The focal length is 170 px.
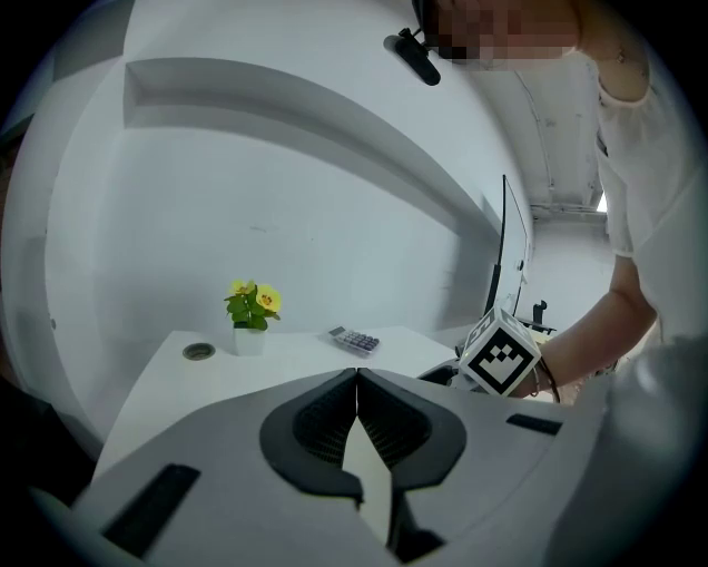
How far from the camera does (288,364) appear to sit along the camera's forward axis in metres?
0.315

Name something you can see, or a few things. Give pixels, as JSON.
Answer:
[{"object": "round grommet", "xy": [198, 352]}]

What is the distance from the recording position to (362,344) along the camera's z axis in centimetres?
41.3

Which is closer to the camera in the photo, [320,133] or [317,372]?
[317,372]

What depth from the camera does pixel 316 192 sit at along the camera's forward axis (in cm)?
52.4

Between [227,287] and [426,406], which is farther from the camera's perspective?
[227,287]

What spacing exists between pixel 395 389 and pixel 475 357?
12.0cm

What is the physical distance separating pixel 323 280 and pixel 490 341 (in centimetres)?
53.0

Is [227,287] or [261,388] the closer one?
[261,388]

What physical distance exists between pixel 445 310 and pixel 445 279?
23.9cm

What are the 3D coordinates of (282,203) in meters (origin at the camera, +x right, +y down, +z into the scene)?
(-0.227, -0.254, 0.478)

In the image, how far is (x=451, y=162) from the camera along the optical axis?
63.9cm

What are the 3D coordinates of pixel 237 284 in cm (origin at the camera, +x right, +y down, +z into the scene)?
(-22.8, 0.2, 29.2)

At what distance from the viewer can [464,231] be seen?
3.488 ft

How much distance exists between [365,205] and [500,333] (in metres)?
0.621

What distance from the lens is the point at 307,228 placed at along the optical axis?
0.536 m

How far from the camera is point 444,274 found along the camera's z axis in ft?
3.288

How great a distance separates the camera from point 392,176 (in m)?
0.665
